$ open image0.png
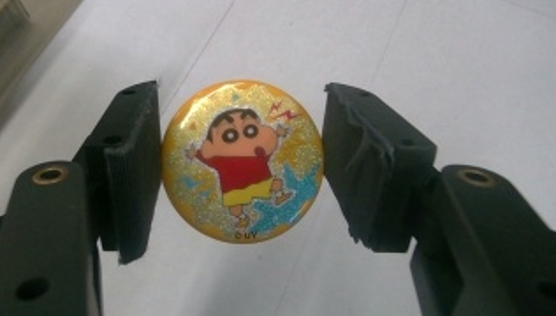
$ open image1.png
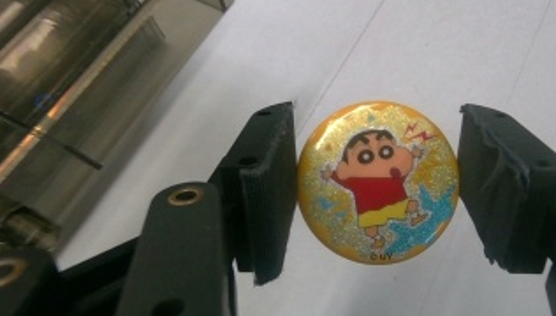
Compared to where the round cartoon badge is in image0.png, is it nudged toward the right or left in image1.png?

Right.

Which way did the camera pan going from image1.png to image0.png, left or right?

Right.

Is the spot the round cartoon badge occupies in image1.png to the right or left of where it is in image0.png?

Right.

